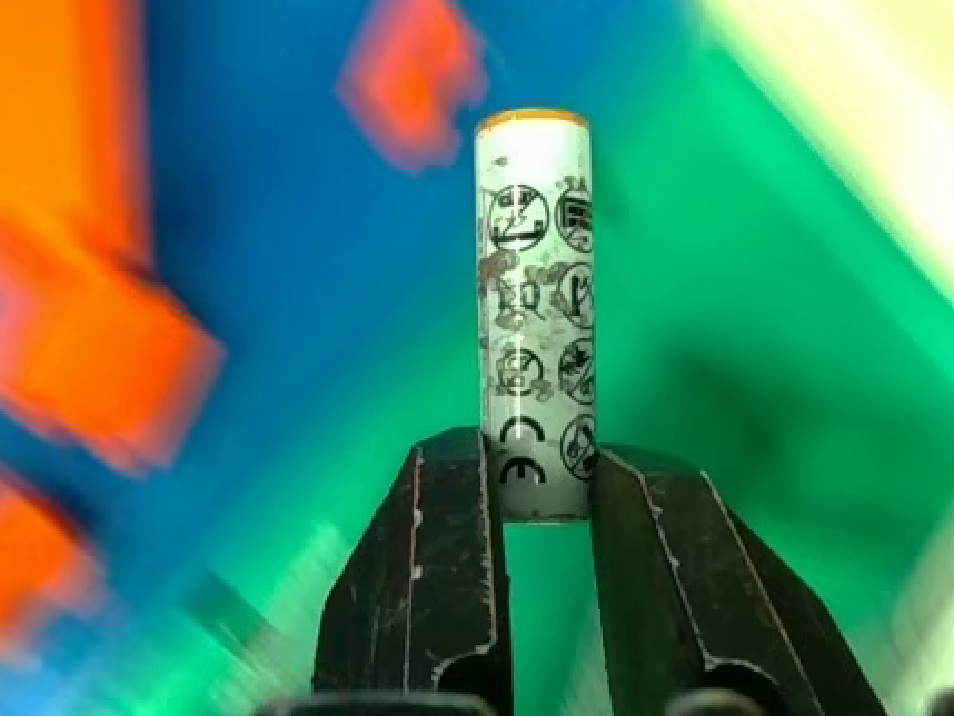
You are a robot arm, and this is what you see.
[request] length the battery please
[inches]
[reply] 1.9 inches.
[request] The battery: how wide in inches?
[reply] 0.5 inches.
